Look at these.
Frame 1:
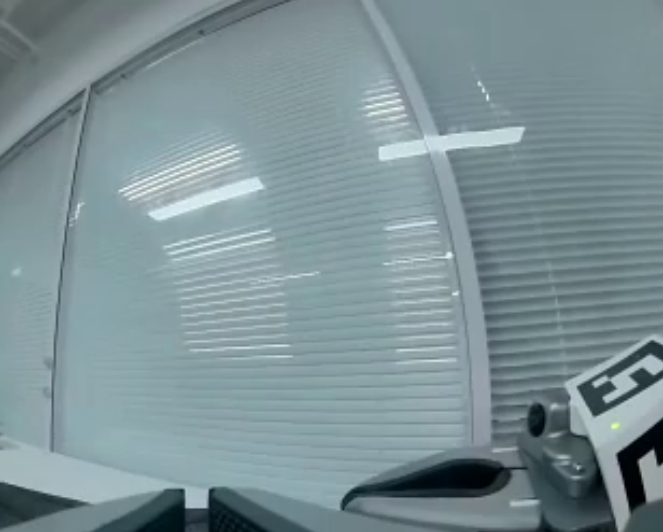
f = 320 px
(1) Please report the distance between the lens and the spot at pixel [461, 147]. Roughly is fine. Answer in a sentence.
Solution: The spot at pixel [461, 147] has a depth from the camera of 75 cm.
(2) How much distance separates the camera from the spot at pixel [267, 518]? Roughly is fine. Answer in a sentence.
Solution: The distance from the camera to the spot at pixel [267, 518] comes out to 7 cm.
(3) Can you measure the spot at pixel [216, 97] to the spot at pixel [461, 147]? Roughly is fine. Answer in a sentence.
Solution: Taking depth into account, the spot at pixel [216, 97] and the spot at pixel [461, 147] are 68 cm apart.
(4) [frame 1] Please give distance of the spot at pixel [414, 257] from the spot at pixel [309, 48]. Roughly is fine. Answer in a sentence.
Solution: The real-world distance between the spot at pixel [414, 257] and the spot at pixel [309, 48] is approximately 69 cm.
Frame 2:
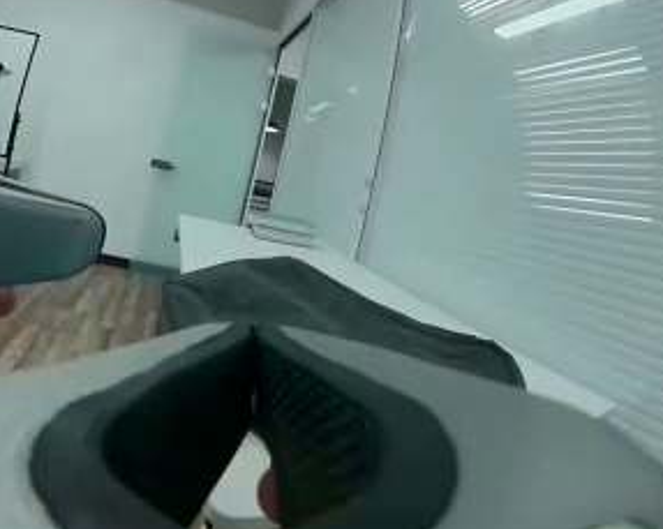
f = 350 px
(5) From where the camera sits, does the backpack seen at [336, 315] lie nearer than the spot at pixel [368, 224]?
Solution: yes
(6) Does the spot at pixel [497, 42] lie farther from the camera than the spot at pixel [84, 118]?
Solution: no
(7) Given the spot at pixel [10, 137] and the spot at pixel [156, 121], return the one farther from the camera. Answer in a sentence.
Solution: Of the spot at pixel [10, 137] and the spot at pixel [156, 121], the one sitting further away is the spot at pixel [156, 121].
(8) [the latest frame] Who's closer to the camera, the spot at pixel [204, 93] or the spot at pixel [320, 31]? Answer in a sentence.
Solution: The spot at pixel [204, 93] and the spot at pixel [320, 31] differ in depth, and the closer of them is the spot at pixel [320, 31].
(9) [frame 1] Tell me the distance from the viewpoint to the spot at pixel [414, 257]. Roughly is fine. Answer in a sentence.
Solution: Along the camera's viewing axis, the spot at pixel [414, 257] is 68 cm out.
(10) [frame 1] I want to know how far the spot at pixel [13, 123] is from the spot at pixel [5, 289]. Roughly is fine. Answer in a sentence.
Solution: The segment joining the spot at pixel [13, 123] and the spot at pixel [5, 289] has a length of 119 cm.
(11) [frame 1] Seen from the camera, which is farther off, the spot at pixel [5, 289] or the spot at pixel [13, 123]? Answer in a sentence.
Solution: Of the pair the spot at pixel [5, 289] and the spot at pixel [13, 123], the one farther out is the spot at pixel [13, 123].
